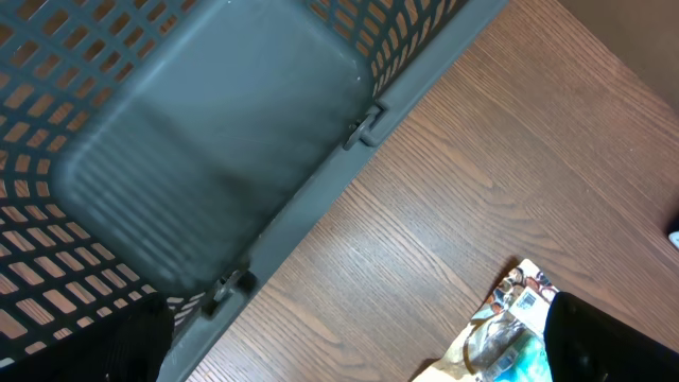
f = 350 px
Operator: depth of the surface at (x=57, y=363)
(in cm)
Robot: 6.0
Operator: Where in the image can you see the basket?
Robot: (x=191, y=159)
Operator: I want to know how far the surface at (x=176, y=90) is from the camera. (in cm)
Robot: 39.4
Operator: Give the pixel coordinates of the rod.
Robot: rod not visible
